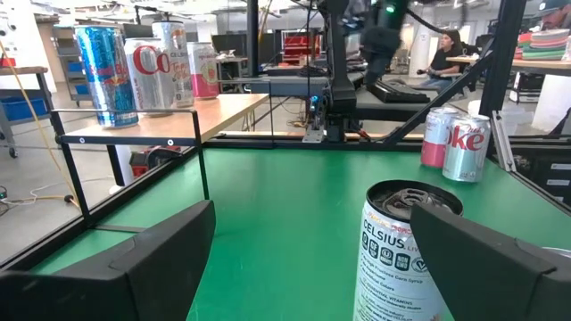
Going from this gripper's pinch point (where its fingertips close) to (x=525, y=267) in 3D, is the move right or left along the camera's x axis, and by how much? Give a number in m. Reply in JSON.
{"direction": "right", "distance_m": 0.041}

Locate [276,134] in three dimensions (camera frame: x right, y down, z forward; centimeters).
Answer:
(-3.3, -8.1, 81.5)

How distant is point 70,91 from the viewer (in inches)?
189.26

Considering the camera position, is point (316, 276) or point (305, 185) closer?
point (316, 276)

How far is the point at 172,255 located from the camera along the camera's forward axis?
0.074 metres

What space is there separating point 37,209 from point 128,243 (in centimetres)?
316.5

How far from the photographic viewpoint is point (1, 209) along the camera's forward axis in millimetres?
2441

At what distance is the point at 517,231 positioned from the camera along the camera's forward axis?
15.46 inches

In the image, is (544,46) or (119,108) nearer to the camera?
(119,108)

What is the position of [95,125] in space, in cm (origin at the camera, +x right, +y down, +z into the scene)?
(-28.6, -5.6, 42.6)

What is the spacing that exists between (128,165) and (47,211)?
0.727 m

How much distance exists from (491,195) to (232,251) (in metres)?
0.435

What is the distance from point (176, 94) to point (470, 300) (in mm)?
523

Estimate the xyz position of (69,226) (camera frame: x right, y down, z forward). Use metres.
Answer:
(-0.311, 0.090, 0.405)

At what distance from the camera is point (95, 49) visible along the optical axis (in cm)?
36.0

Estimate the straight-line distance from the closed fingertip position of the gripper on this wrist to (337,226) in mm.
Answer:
326

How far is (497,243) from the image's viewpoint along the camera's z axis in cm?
7.2

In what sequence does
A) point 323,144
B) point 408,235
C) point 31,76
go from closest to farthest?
point 408,235 < point 323,144 < point 31,76

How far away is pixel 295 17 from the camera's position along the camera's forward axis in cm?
454.4

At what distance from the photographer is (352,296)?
11.85 inches

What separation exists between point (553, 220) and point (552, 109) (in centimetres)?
314.4

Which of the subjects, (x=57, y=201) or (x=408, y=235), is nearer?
(x=408, y=235)

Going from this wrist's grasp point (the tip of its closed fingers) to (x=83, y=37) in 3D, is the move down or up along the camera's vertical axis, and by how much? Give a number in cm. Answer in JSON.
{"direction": "up", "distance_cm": 17.5}

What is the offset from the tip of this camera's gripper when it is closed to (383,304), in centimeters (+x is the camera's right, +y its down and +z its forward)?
(4.6, 6.5, 6.1)

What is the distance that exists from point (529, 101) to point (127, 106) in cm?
438.4

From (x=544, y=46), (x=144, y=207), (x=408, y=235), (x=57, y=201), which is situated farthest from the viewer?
(x=57, y=201)

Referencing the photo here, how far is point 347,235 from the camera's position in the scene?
39.9 cm
